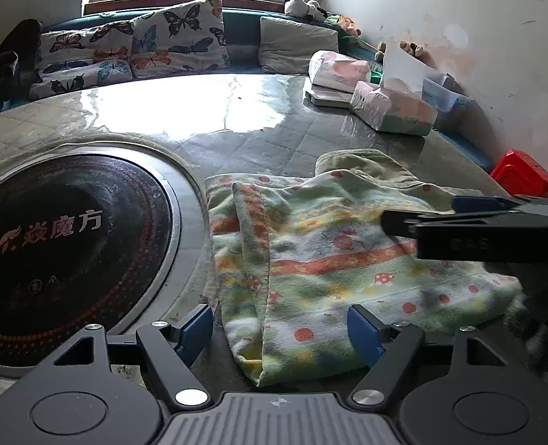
true distance the point at (x=115, y=342) to the point at (x=414, y=161)	408 mm
the point at (x=484, y=40) or the point at (x=115, y=342) in front	The point at (x=115, y=342)
the point at (x=118, y=320) compared to the point at (x=429, y=8), nearer	The point at (x=118, y=320)
